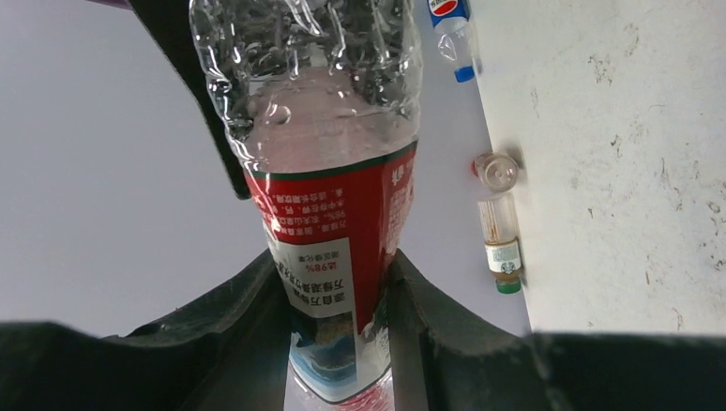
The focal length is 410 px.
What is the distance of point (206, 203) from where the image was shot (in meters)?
0.721

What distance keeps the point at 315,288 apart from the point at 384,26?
0.064 meters

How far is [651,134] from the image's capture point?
1.056ft

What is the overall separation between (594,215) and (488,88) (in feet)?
1.014

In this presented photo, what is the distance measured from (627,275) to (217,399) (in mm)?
442

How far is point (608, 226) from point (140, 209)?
721 millimetres

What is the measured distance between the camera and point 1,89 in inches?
27.53

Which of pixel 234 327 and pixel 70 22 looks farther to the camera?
pixel 70 22

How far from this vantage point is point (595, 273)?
18.10 inches

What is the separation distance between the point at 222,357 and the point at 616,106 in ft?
1.298

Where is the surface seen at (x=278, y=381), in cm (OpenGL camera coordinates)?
(-2.3, -4.8, -10.9)

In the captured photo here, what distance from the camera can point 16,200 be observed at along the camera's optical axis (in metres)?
0.713

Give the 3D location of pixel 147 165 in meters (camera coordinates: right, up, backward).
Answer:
(-0.386, 0.072, -0.715)

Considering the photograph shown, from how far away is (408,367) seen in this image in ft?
0.263

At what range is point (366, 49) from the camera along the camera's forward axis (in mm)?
82

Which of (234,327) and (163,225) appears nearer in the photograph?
(234,327)

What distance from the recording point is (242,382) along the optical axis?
76mm

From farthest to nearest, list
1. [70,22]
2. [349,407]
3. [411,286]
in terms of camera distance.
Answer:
[70,22] > [349,407] > [411,286]

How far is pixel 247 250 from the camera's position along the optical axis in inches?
28.56

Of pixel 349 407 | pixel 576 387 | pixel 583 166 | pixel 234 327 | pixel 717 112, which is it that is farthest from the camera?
pixel 583 166

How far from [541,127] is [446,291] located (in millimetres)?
357

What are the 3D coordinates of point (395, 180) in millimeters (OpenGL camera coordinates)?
(7, 6, -94)

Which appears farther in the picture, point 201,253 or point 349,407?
point 201,253
